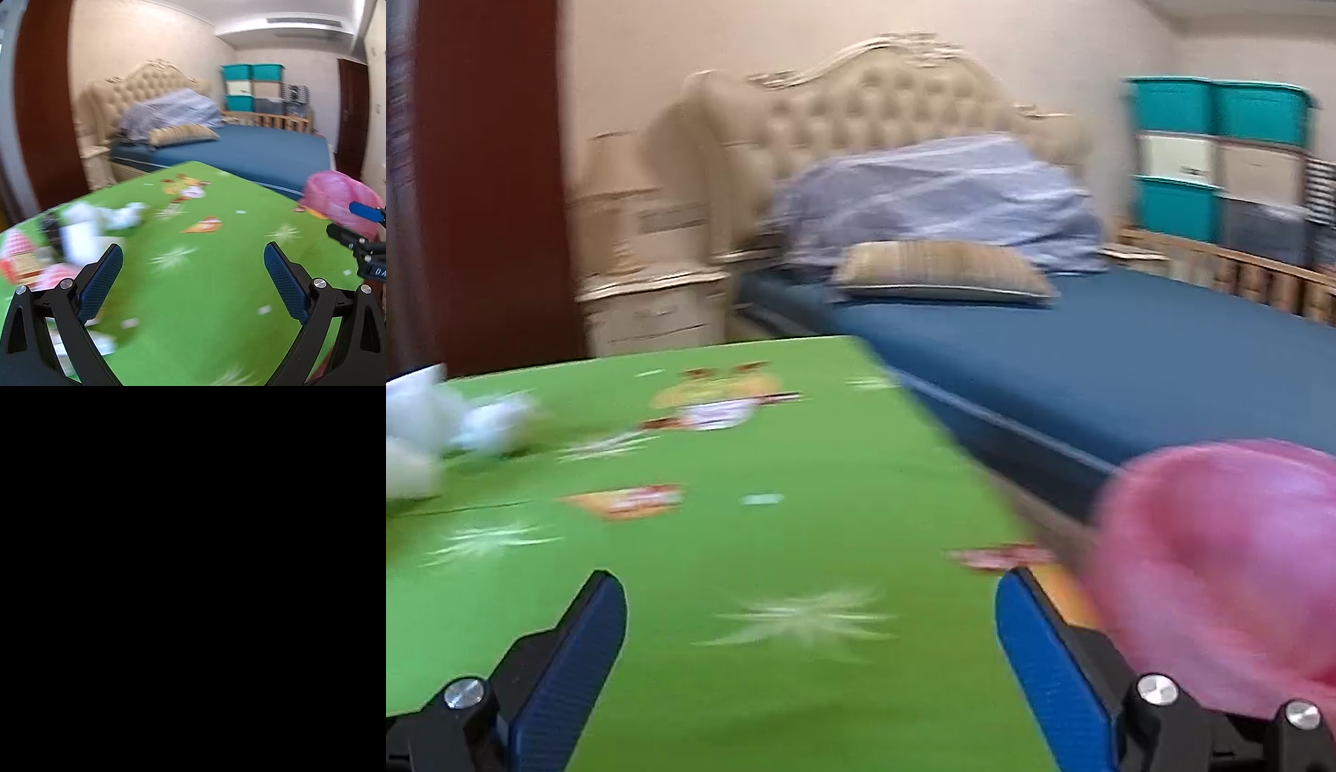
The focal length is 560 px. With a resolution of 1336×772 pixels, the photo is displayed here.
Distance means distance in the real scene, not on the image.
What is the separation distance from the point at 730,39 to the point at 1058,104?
6.013 feet

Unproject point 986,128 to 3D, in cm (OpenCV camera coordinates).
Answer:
(60.2, -121.6, 242.4)

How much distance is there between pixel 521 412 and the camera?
0.345 m

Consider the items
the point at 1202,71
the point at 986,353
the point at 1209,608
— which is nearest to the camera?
the point at 1209,608

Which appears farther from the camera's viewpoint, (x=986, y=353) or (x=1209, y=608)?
(x=986, y=353)

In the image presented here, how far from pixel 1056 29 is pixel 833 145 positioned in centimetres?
176.4

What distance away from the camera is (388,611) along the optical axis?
194mm

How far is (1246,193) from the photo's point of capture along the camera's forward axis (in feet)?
8.100

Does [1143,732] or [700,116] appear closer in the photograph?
[1143,732]

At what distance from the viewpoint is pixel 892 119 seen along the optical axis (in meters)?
2.189

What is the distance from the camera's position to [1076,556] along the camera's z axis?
798 mm

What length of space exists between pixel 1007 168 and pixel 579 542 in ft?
6.728

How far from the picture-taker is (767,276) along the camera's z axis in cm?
189.5

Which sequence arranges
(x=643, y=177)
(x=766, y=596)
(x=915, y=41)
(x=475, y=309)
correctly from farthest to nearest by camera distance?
(x=915, y=41), (x=643, y=177), (x=475, y=309), (x=766, y=596)

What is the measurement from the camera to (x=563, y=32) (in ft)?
2.245

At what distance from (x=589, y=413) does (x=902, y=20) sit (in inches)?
98.61

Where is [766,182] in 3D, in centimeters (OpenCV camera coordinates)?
(-34.1, -77.0, 200.5)

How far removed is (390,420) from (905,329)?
995mm

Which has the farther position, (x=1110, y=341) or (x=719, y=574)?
(x=1110, y=341)

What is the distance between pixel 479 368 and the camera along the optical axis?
0.773 metres

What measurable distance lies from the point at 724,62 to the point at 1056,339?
1691mm

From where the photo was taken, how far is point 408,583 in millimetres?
217

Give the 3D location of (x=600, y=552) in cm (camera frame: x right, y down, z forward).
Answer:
(-13.5, 8.5, 26.0)
